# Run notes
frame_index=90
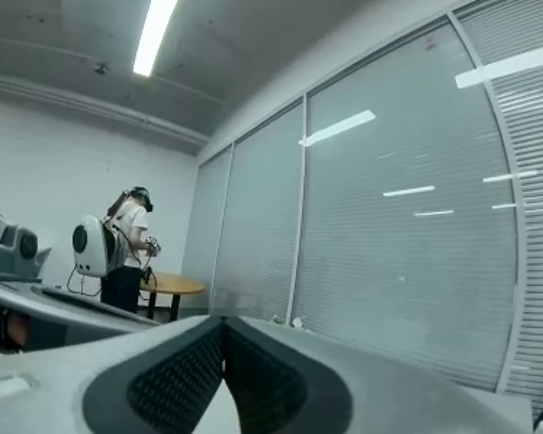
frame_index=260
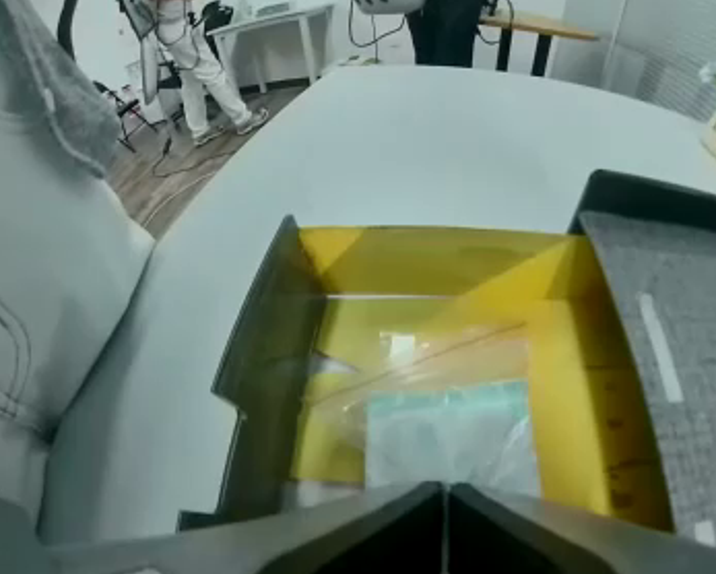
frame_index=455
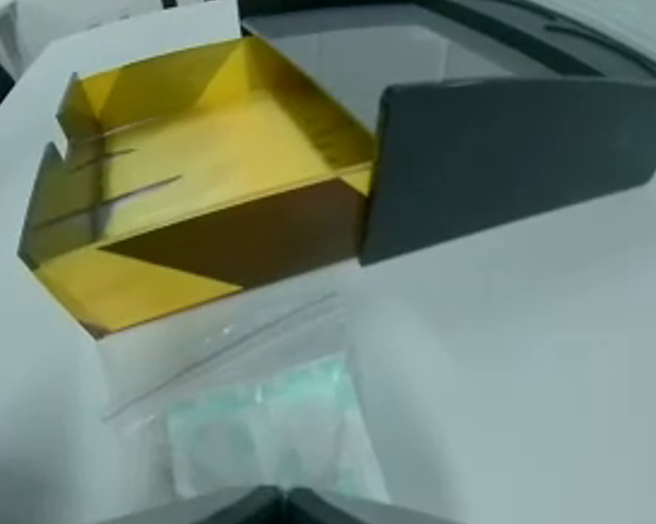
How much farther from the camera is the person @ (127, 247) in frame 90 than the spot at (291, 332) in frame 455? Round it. 4 feet.
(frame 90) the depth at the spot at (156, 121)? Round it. Around 9 feet.
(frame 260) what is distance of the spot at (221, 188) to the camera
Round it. Around 1 foot.
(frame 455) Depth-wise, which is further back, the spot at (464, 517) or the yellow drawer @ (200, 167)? The yellow drawer @ (200, 167).
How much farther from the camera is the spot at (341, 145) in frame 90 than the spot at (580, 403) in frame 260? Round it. 4 feet.
